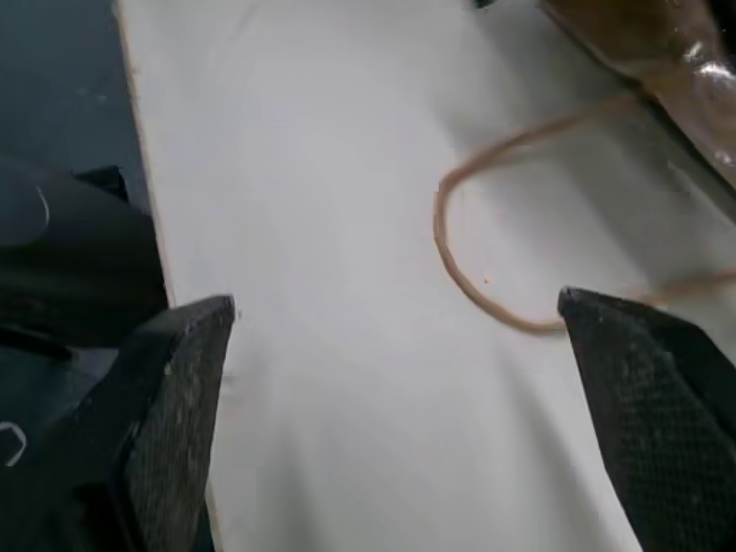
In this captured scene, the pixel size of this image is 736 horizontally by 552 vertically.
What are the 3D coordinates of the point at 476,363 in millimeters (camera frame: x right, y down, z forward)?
(30, 24, 157)

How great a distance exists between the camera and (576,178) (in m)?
0.185

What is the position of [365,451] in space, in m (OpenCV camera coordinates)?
(-0.001, 0.044, 0.144)

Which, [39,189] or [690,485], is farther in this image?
[39,189]

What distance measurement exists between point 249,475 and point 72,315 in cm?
24.3

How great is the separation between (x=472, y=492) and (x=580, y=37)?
0.518 ft

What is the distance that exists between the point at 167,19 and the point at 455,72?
4.14 inches

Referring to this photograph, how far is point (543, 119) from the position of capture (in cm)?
19.2

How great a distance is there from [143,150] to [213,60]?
0.137 feet

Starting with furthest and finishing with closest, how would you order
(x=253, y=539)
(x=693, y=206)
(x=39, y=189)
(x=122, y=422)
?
(x=39, y=189) > (x=693, y=206) > (x=253, y=539) > (x=122, y=422)

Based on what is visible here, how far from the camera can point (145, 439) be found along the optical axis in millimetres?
63

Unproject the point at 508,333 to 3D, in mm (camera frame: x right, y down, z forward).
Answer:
(39, 16, 162)

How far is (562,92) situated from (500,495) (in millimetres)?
134

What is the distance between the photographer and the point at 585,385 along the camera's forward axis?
9.8cm

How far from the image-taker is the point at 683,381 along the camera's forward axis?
0.230 ft

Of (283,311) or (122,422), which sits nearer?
(122,422)

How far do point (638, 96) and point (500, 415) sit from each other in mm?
125

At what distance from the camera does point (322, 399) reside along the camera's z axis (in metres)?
0.148

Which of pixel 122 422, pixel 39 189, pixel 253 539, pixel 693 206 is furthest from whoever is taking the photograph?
pixel 39 189

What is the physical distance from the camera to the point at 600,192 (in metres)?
0.184

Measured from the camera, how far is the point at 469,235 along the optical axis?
0.568 ft

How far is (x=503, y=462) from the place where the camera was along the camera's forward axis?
147 mm

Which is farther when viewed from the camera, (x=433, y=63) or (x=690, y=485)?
(x=433, y=63)
